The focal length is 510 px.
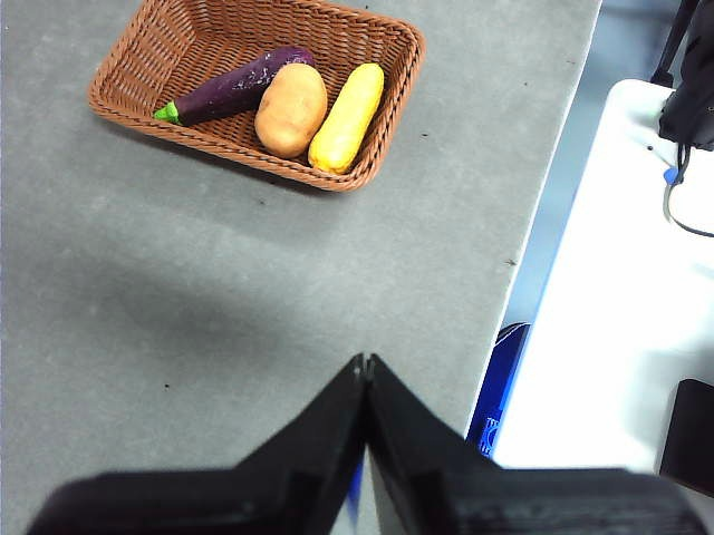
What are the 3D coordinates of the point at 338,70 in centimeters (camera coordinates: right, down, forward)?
(-2.9, -21.4, 54.9)

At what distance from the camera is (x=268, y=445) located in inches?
3.36

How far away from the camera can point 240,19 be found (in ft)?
1.82

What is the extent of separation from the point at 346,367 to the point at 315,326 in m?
0.34

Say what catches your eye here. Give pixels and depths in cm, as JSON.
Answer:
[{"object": "basket", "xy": [367, 168], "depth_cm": 43.9}]

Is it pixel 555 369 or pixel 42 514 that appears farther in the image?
pixel 555 369

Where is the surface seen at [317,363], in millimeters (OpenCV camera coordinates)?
(-43, 85, 450)

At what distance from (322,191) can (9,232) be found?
1.039ft

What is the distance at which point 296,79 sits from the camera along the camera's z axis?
1.562 feet

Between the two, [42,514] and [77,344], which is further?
[77,344]

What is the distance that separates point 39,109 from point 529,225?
539mm

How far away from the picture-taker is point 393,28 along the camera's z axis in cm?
48.8

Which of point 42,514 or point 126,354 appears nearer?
point 42,514

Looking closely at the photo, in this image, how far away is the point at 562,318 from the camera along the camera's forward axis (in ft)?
1.49

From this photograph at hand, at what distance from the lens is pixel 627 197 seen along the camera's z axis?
0.49 metres

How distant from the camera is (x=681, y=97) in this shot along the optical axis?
1.533 ft

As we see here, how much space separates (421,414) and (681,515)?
0.161 feet

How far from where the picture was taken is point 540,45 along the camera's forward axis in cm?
56.2
